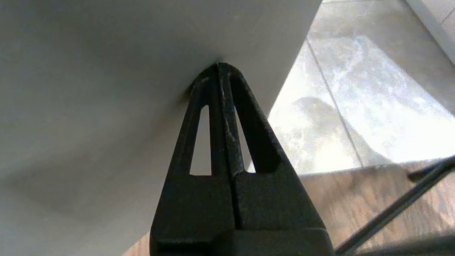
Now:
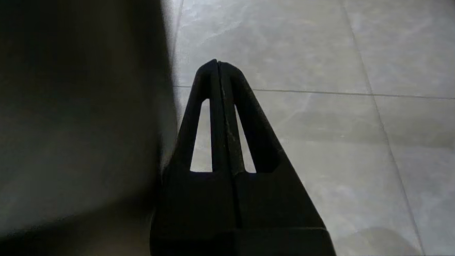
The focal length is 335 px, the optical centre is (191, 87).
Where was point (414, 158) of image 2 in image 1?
[326, 46]
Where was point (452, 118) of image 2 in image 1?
[351, 15]
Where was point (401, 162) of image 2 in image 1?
[317, 51]
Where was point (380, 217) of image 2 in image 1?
[305, 90]
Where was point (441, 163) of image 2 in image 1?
[345, 48]
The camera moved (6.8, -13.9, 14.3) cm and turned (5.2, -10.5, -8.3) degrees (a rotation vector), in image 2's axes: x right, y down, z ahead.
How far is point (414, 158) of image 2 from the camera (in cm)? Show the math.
Match in image 1: (326, 46)
Lens distortion: small
Without the rotation = (326, 46) rotated by (-5.2, 10.5, 8.3) degrees = (406, 101)
Parallax in y = 101 - 158 = -57 px
Pixels from centre = 101 - 87 = 14 px
Depth = (focal length * move down - pixels from centre * move ahead) / parallax = (335 * (-13.9) - 14 * 14.3) / (-57) = (-4656.5 - 200.2) / (-57) = -4856.7 / (-57) = 85.2 cm
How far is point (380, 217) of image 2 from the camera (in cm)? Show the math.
Match in image 1: (305, 90)
Lens distortion: small
Without the rotation = (305, 90) rotated by (-5.2, 10.5, 8.3) degrees = (376, 145)
Parallax in y = 145 - 217 = -72 px
Pixels from centre = 145 - 87 = 58 px
Depth = (focal length * move down - pixels from centre * move ahead) / parallax = (335 * (-13.9) - 58 * 14.3) / (-72) = (-4656.5 - 829.4) / (-72) = -5485.9 / (-72) = 76.2 cm
